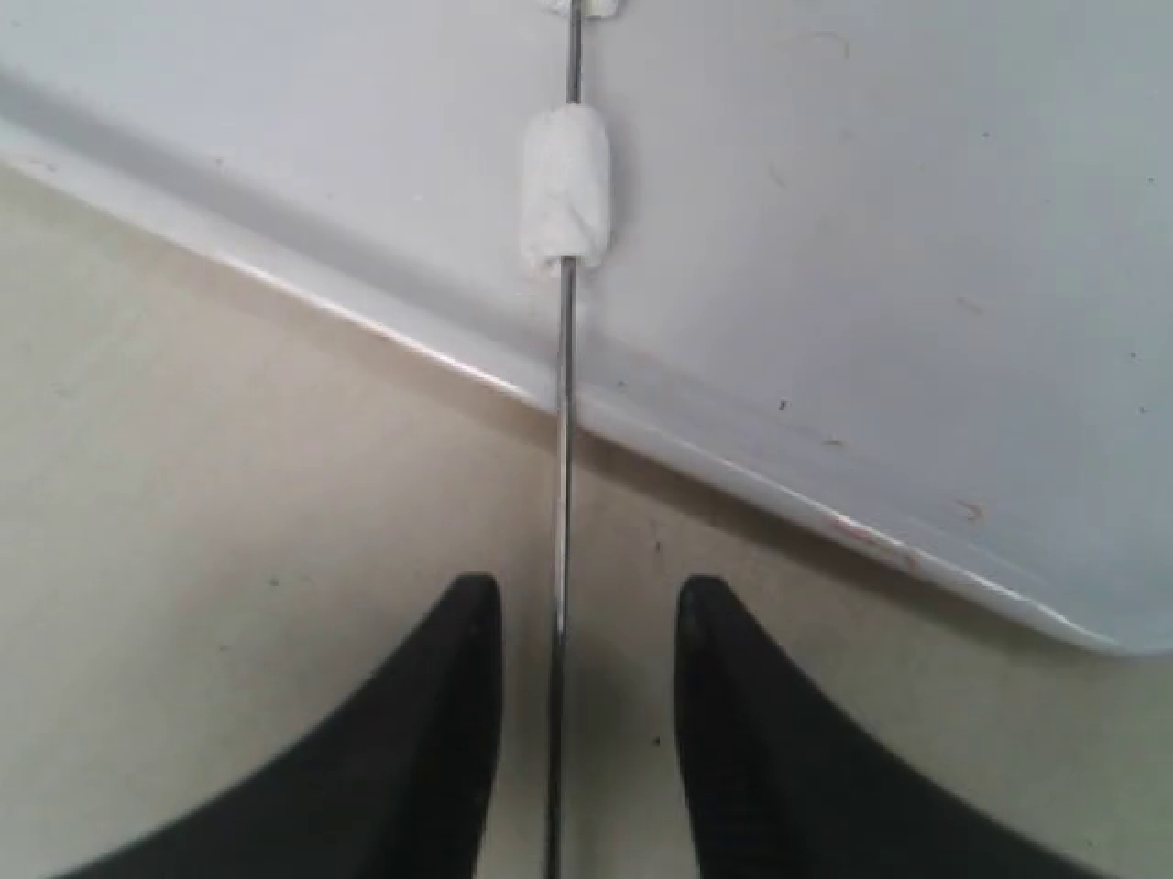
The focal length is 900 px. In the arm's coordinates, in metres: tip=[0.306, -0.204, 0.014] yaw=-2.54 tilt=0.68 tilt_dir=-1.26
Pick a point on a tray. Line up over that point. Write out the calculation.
Tray: pixel (877, 310)
Going straight down, the gripper lands at: (559, 643)
Gap right in the image: about 0.060 m
Gap up in the image: about 0.062 m
Image right, in the arm's axes = (cos(yaw), sin(yaw)) = (cos(-2.54), sin(-2.54)) = (-0.824, -0.566)
Image up, in the arm's axes = (-sin(yaw), cos(yaw)) = (0.566, -0.824)
Move = gap right * image right + gap up * image up = 0.060 * (-0.824, -0.566) + 0.062 * (0.566, -0.824) = (-0.014, -0.085) m
New position = tip + move = (0.306, -0.204) + (-0.014, -0.085) = (0.292, -0.289) m
Distance to move = sqrt((-0.014)^2 + (-0.085)^2) = 0.086 m
Already lined up (within 0.02 m)? 0.086 >= 0.02, so no
